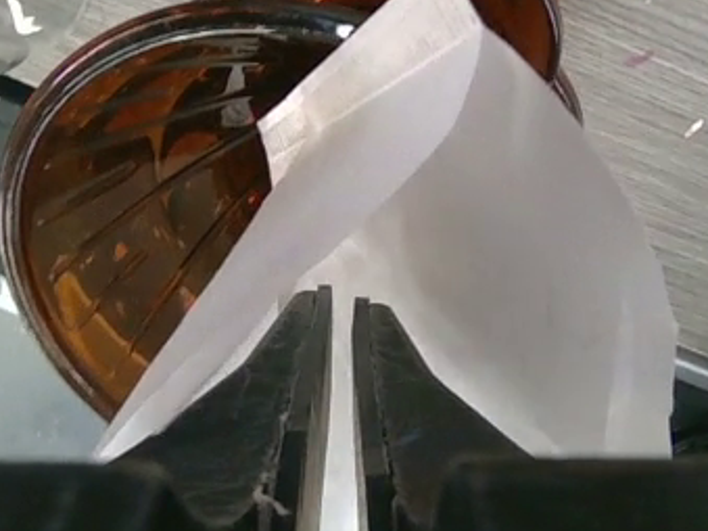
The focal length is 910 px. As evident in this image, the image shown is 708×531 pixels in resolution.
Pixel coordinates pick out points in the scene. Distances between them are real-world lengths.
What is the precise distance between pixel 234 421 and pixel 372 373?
2.2 cm

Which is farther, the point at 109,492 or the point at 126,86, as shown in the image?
the point at 126,86

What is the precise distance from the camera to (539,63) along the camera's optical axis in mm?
196

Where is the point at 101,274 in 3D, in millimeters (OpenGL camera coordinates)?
(-49, -2, -175)

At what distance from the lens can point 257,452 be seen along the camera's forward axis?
0.273ft

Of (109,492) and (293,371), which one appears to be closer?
(109,492)

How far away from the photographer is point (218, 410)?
3.73 inches

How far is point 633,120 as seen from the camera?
1.120ft

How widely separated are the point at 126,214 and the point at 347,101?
5.9cm

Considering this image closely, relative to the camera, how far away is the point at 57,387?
50.4 centimetres

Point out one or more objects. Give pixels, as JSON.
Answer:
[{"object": "filter", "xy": [468, 233]}]

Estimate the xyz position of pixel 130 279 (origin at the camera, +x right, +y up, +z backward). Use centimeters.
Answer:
(-4.4, -0.3, -18.0)

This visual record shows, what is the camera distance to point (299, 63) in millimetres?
147

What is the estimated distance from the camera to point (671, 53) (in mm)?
322

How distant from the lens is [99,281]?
17.5 centimetres

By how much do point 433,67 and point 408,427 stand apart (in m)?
0.057

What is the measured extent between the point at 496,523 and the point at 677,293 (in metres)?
0.373
